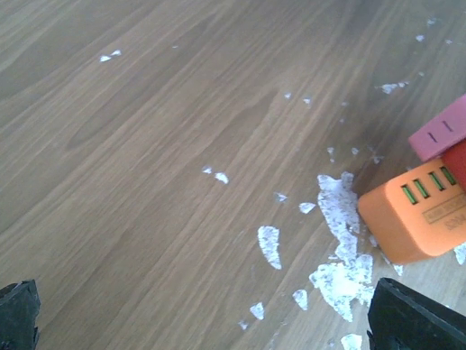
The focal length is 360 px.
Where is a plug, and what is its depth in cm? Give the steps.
Pixel: (420, 214)
Opposite edges: (400, 175), (443, 253)
Span in the image = sqrt((443 - 400)**2 + (253 - 175)**2) = 89 px
Physical span ~ 4.8 cm
Distance = focal length * physical span / span in the image = 360 * 4.8 / 89 = 19.4 cm
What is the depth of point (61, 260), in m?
0.20
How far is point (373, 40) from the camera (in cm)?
29.1
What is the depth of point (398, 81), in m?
0.28
